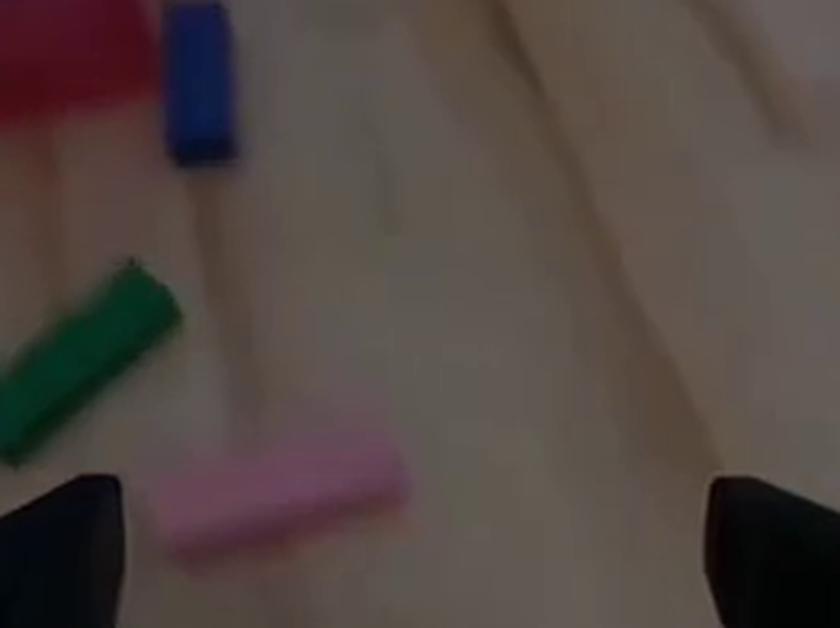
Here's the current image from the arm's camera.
(1) After rotating this photo by 360 degrees, is the green block near (65, 357) to the right or left of the pink block near (277, 488)? Format: JSON
Solution: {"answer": "left"}
(2) Seen from behind a backlit sign showing this photo, does the green block near (65, 357) appear to the right or left of the pink block near (277, 488)? Format: JSON
Solution: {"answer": "right"}
